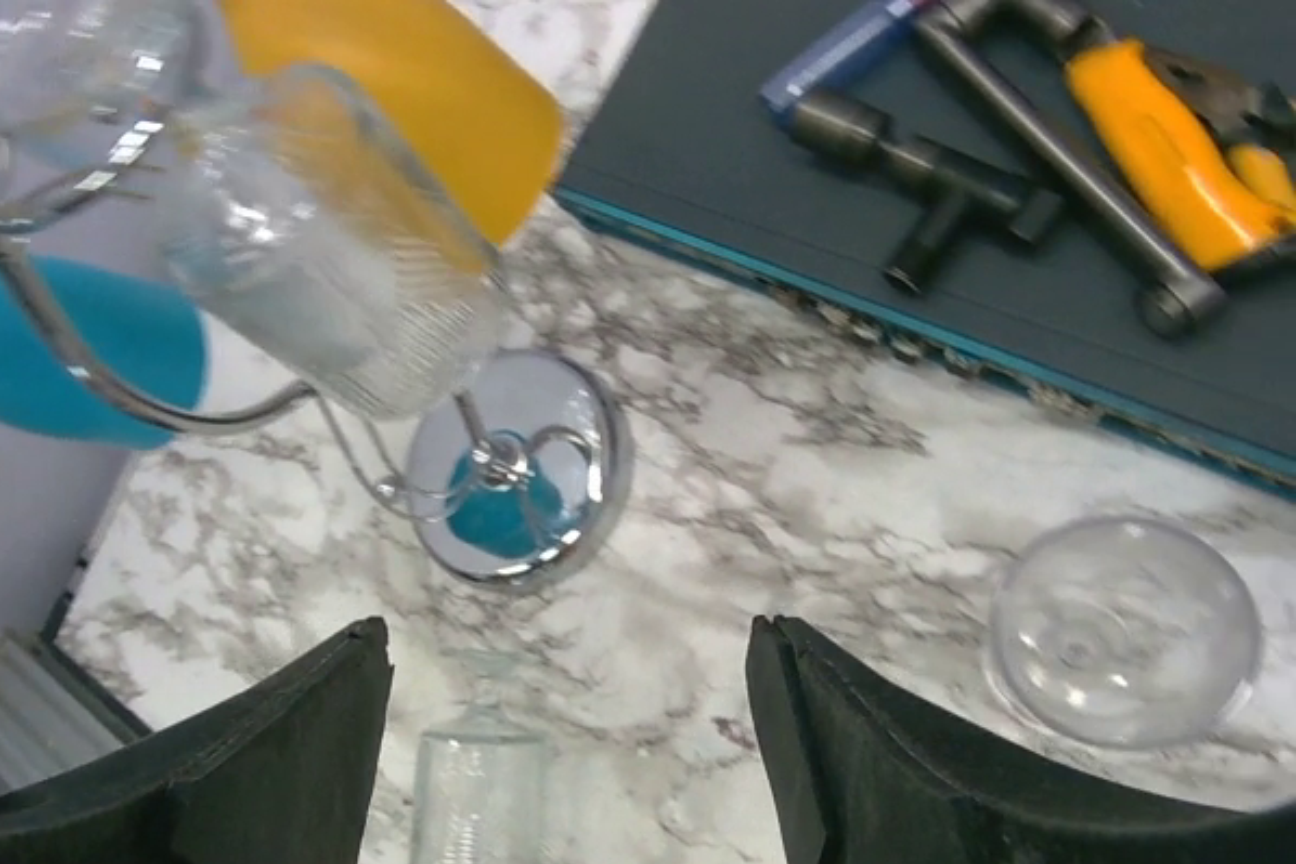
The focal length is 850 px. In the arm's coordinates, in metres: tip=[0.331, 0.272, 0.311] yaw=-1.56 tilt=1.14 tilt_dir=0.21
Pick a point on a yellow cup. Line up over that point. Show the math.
Yellow cup: pixel (484, 128)
Where the gripper would land: (849, 690)
Error right in the image ≈ -0.075 m
Error up in the image ≈ 0.186 m
Image right, in the arm's axes = (cos(yaw), sin(yaw)) = (cos(-1.56), sin(-1.56)) = (0.011, -1.000)
Image up, in the arm's axes = (-sin(yaw), cos(yaw)) = (1.000, 0.011)
Move = error right · image right + error up · image up = -0.075 · (0.011, -1.000) + 0.186 · (1.000, 0.011) = (0.185, 0.077) m
Goal = tip + move = (0.331, 0.272) + (0.185, 0.077) = (0.516, 0.349) m
Length of the move = √(0.185² + 0.077²) = 0.200 m
Lined up before the move (within 0.02 m)? 0.200 ≥ 0.02, so no
